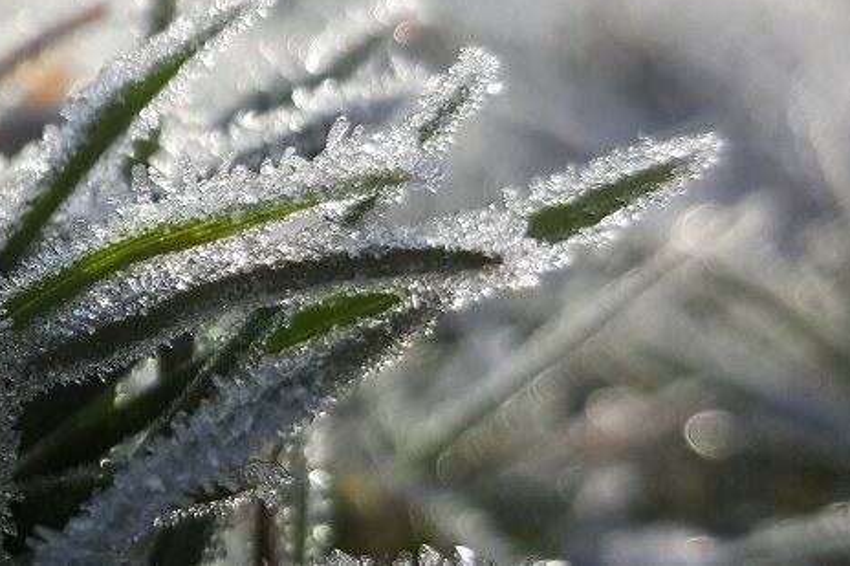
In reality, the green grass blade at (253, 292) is 0.004 m wide.
